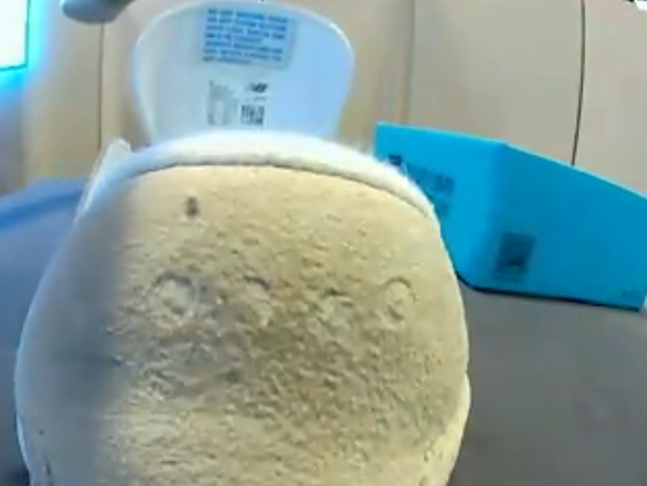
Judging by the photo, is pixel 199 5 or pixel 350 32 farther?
pixel 350 32

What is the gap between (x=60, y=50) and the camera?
63.73 inches

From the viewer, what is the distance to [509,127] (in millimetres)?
1814

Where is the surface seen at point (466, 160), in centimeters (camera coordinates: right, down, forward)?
(14.8, -9.0, 43.0)

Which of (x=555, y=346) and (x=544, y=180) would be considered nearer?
(x=555, y=346)

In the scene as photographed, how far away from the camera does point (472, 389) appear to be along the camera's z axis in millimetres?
235

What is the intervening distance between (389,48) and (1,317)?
183.3cm

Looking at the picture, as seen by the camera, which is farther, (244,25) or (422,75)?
(422,75)

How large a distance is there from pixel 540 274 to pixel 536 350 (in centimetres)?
14.1

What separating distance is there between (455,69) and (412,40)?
221 mm

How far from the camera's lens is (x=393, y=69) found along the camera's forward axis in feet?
5.857

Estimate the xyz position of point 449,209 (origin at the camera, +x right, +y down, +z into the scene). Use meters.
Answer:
(0.137, -0.040, 0.462)

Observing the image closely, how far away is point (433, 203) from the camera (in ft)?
1.646

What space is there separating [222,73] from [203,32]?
1.7 centimetres

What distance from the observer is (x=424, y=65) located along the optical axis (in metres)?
1.804

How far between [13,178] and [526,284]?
213.2cm

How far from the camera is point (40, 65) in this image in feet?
5.247

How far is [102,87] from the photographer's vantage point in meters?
1.739

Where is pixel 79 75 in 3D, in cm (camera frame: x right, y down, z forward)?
(-104.6, -84.3, 168.8)

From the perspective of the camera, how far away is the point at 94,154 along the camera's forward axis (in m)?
1.810

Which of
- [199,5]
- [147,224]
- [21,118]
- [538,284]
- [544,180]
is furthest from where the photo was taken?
[21,118]

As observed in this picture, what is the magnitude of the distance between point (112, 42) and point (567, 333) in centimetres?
202.4

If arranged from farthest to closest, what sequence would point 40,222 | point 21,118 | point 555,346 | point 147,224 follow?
point 21,118, point 40,222, point 555,346, point 147,224
